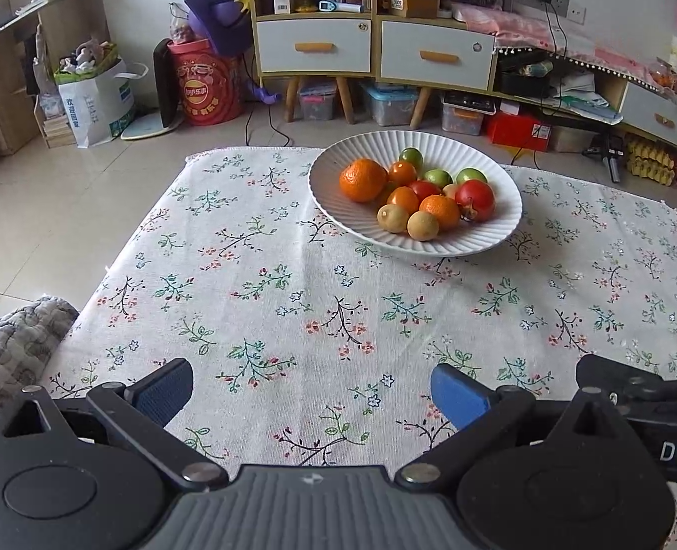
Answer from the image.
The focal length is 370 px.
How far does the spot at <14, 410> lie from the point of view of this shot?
6.3 cm.
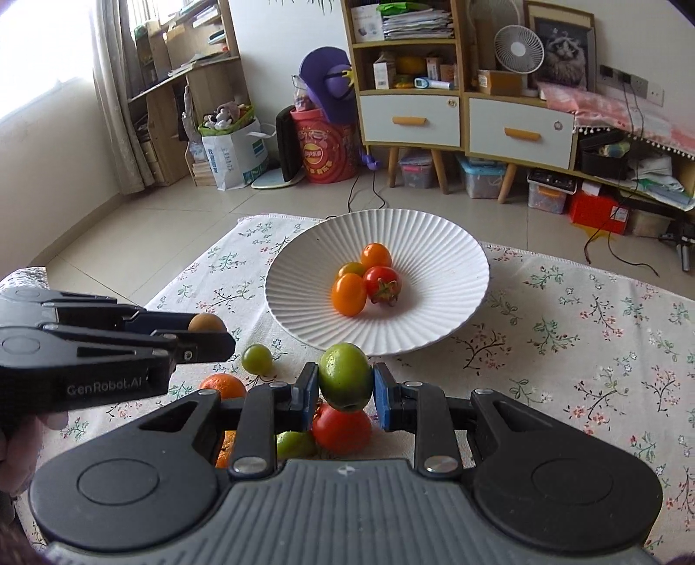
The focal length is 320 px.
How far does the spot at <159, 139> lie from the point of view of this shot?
167.0 cm.
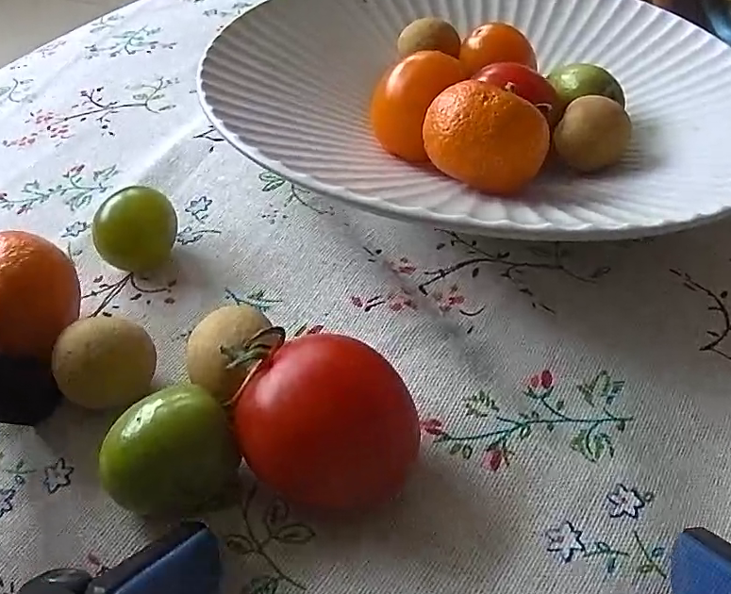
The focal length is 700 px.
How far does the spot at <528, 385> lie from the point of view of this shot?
17.6 cm.
